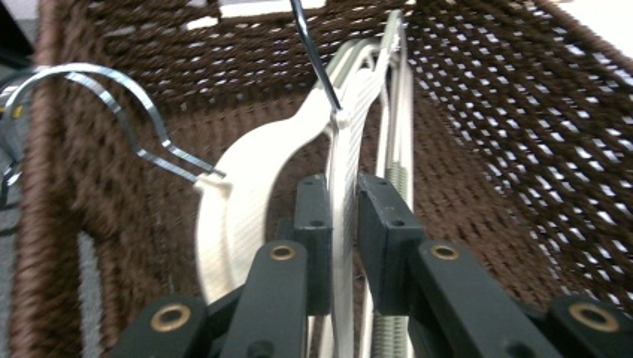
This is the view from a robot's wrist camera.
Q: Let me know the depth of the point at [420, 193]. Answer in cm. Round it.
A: Roughly 25cm from the viewpoint.
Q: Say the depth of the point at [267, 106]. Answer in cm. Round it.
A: Somewhere near 28cm.
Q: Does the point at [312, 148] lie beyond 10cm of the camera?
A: Yes
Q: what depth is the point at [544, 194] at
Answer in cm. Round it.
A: Around 22cm.
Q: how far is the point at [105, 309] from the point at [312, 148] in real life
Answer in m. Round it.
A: Straight line: 0.17m.
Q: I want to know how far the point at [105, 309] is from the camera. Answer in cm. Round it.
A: Roughly 12cm.
